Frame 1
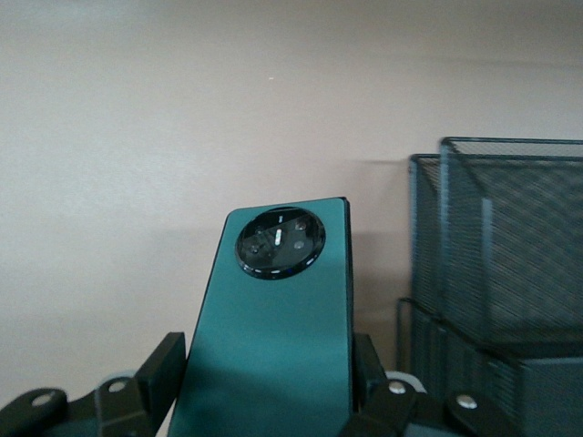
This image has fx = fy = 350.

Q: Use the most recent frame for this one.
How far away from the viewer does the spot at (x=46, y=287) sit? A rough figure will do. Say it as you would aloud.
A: three hundred eleven millimetres
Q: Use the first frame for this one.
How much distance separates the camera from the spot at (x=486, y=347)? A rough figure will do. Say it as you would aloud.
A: two hundred four millimetres
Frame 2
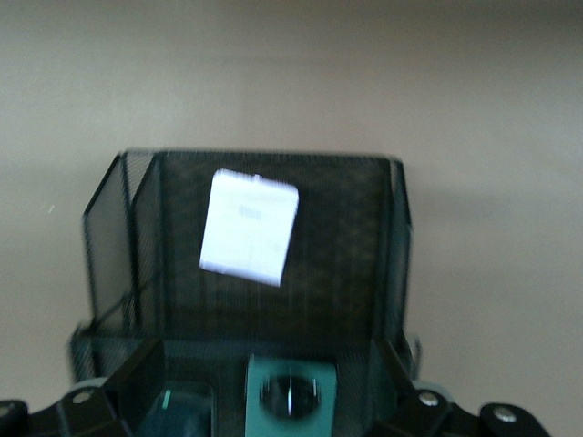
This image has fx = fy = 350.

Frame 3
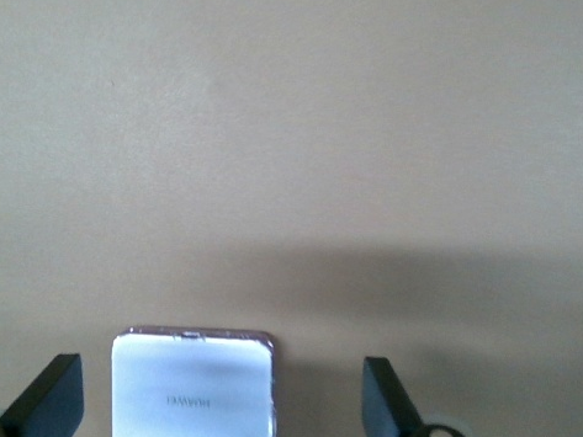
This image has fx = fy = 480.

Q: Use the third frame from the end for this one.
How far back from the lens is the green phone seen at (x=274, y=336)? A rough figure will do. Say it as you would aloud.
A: one hundred thirty-eight millimetres
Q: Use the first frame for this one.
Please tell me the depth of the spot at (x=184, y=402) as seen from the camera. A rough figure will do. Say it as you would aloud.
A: one hundred twenty-nine millimetres
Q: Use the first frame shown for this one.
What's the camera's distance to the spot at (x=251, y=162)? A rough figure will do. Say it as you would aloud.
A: three hundred twenty-five millimetres
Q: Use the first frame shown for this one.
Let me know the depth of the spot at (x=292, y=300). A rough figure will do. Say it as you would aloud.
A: one hundred forty-six millimetres
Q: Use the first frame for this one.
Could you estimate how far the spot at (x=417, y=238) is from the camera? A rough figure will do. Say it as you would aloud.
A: three hundred seventeen millimetres
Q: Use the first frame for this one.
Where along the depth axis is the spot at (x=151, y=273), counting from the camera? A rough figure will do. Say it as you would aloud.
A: three hundred seventeen millimetres
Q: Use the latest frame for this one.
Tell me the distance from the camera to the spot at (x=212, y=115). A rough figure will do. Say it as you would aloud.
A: two hundred twenty-four millimetres
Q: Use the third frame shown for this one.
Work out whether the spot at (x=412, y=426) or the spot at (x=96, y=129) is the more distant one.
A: the spot at (x=96, y=129)
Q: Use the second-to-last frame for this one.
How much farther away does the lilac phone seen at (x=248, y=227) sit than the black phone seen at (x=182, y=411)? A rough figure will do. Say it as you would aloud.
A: fifty-nine millimetres
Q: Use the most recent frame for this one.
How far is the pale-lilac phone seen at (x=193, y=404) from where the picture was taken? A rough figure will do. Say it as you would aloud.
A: two hundred twenty millimetres
